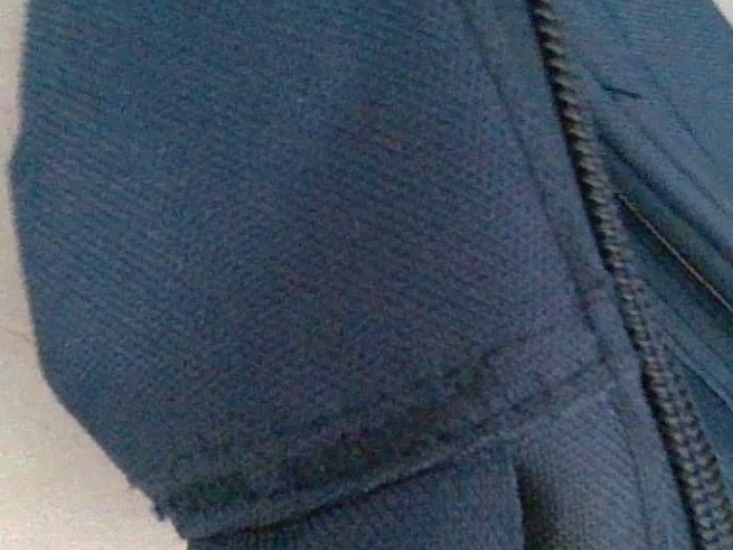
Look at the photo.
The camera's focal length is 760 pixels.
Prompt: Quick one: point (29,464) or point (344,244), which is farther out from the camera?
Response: Point (29,464).

